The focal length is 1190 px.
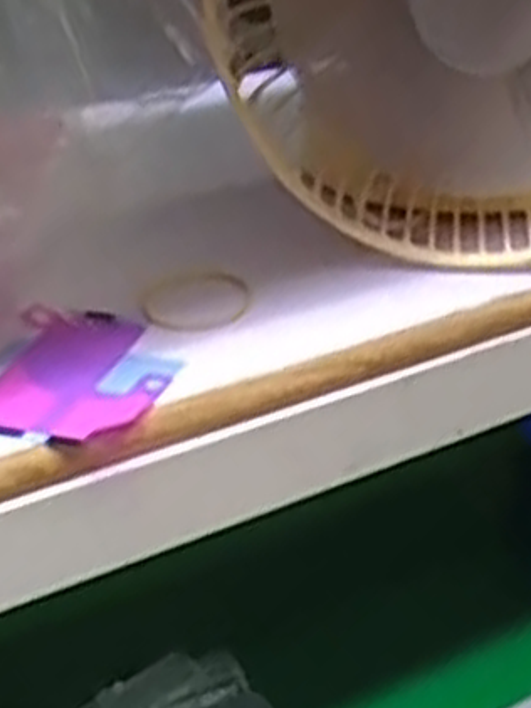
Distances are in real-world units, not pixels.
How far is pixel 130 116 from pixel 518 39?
0.149 m

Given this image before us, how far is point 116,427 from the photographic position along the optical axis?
38.8cm

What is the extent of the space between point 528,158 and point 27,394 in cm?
23.1

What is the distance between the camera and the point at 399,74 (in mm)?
496

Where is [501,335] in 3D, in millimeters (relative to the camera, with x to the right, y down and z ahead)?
(92, -7, 463)

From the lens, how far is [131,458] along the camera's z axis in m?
0.391

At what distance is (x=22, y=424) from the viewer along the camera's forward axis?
391 mm

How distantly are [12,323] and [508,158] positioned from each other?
0.212m

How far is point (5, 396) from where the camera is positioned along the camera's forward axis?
1.332 ft

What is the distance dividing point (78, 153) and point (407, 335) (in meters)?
0.145

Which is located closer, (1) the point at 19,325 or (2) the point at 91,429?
(2) the point at 91,429

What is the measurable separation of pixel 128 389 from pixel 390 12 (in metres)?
0.187

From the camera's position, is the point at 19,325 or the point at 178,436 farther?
the point at 19,325

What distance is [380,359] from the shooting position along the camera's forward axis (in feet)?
1.425

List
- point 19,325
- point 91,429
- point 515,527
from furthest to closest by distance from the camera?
point 515,527 → point 19,325 → point 91,429

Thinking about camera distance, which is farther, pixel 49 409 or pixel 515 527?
pixel 515 527

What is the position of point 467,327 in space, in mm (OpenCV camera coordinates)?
(77, -10, 451)

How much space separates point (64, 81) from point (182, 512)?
0.343 metres

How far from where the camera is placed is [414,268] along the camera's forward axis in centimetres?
48.3

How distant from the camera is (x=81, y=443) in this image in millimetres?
379

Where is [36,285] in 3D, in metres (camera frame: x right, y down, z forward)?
(-0.085, -0.025, 0.458)

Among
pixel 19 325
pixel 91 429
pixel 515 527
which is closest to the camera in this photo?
pixel 91 429

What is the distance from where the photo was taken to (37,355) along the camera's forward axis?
43.0cm
